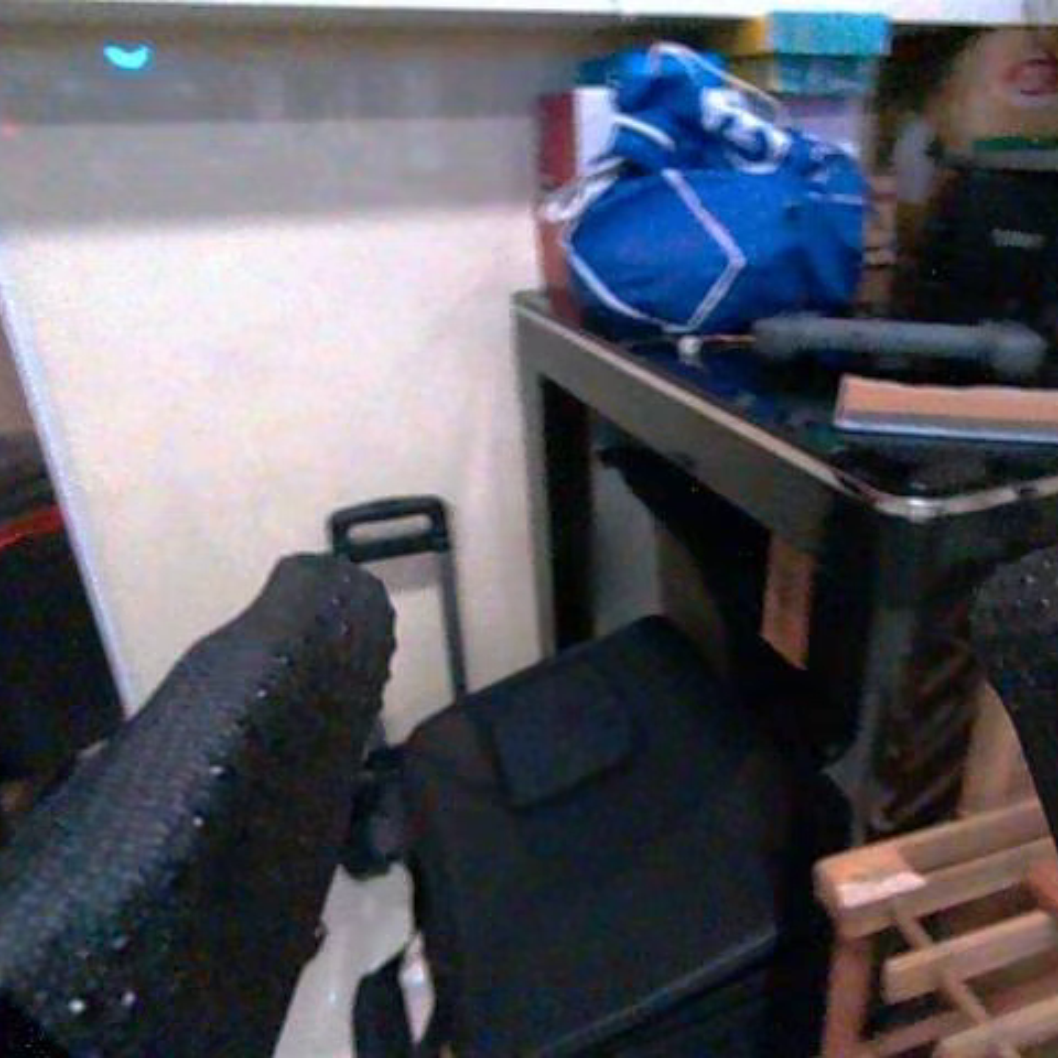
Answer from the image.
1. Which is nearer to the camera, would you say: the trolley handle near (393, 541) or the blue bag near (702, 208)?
The blue bag
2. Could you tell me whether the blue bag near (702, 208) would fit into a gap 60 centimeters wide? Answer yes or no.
Yes
